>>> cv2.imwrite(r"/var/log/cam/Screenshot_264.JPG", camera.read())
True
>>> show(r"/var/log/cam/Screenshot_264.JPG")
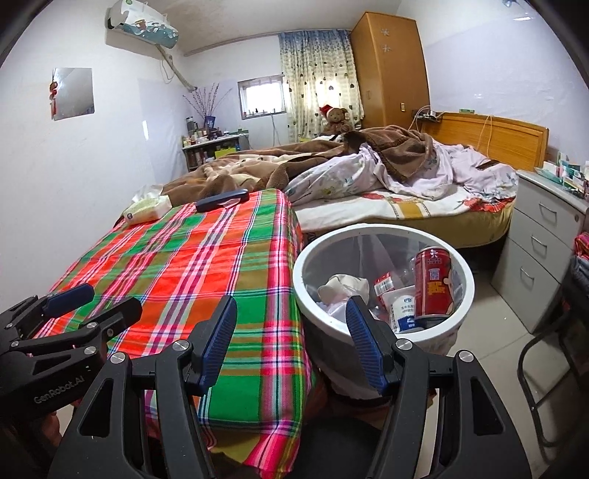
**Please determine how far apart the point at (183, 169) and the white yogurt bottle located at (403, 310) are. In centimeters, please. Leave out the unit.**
257.4

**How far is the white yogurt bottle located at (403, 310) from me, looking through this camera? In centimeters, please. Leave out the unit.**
25.6

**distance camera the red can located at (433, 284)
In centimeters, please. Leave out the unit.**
21.3

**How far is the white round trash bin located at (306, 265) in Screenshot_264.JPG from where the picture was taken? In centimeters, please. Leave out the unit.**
30.1

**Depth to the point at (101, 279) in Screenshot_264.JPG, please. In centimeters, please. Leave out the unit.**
32.4

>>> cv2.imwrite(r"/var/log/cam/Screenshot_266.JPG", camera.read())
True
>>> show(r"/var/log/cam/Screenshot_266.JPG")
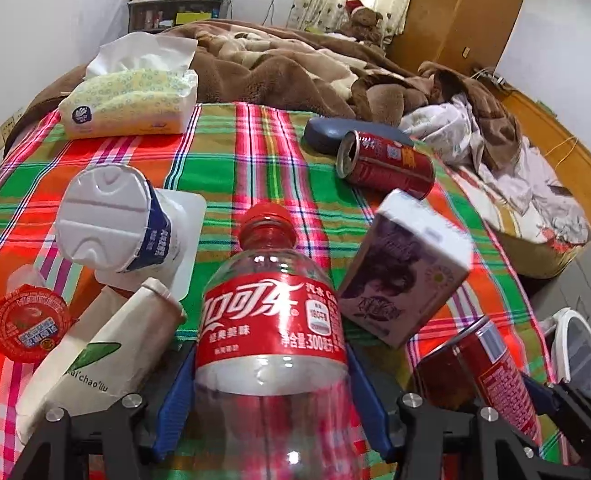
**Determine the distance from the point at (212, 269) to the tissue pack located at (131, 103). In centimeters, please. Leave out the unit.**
18.6

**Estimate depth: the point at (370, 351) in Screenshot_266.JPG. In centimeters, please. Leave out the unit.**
14.7

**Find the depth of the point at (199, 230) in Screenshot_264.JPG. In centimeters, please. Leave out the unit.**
45.0

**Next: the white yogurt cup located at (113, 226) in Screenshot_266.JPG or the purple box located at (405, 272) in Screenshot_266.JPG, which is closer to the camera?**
white yogurt cup

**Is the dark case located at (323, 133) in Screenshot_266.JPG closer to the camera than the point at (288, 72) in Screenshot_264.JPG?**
yes

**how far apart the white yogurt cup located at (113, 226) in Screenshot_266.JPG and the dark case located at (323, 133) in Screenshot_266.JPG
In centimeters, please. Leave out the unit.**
22.9

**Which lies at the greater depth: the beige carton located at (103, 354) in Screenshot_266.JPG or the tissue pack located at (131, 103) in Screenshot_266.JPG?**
tissue pack

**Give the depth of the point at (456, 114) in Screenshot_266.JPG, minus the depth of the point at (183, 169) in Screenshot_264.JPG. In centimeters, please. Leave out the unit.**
-163.8

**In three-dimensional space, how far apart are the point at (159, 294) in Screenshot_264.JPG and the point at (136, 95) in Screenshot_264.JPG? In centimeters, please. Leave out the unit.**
207.8

